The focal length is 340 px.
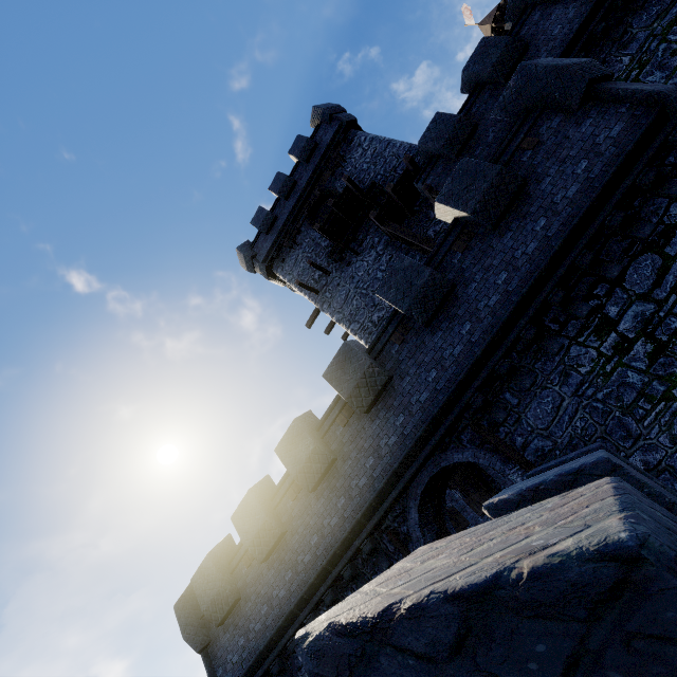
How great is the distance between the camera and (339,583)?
9.79 metres

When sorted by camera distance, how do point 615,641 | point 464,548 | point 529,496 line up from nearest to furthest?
point 615,641 < point 464,548 < point 529,496

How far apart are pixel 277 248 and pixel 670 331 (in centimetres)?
1899

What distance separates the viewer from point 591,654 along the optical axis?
851 mm

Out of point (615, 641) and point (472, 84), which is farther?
point (472, 84)

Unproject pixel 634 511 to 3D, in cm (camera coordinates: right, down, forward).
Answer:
(97, 57, 111)

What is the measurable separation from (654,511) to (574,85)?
10305 mm

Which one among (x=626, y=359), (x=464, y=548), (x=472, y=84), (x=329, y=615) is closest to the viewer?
(x=329, y=615)

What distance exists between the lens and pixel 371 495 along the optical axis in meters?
9.20

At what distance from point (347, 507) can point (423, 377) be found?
430cm

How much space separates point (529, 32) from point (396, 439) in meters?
15.2

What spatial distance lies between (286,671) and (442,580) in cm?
1277

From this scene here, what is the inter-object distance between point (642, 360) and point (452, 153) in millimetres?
9673

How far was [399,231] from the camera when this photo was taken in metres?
14.8

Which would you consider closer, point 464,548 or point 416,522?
point 464,548

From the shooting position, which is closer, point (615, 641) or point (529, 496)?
point (615, 641)

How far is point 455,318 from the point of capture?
350 inches

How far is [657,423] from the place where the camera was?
21.6ft

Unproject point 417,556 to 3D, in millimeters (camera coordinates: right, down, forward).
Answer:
(468, 1298, 2012)

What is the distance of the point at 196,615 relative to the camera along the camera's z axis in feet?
39.7

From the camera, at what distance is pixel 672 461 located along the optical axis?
20.9ft

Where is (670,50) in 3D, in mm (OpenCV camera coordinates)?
(9881, -8589, 10086)

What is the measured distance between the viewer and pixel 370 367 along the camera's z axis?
31.3 feet
